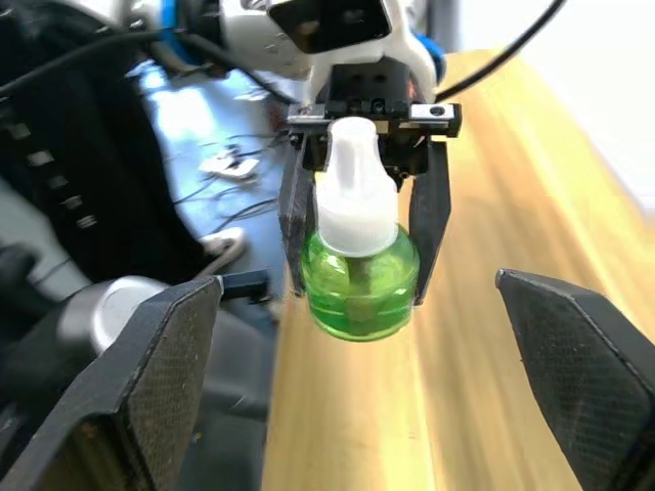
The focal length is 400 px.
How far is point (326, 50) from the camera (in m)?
0.173
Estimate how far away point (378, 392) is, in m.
0.270
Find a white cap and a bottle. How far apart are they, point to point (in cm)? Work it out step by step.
White cap: pixel (355, 193), depth ≈ 11.7 cm
Bottle: pixel (360, 258), depth ≈ 12.9 cm
Difference across the image ≈ 1.9 cm
Depth difference = 12.9 − 11.7 = 1.2 cm
Distance = √(difference across the image² + depth difference²) = √(1.9² + 1.2²) = 2.2 cm
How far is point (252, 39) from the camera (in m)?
0.238
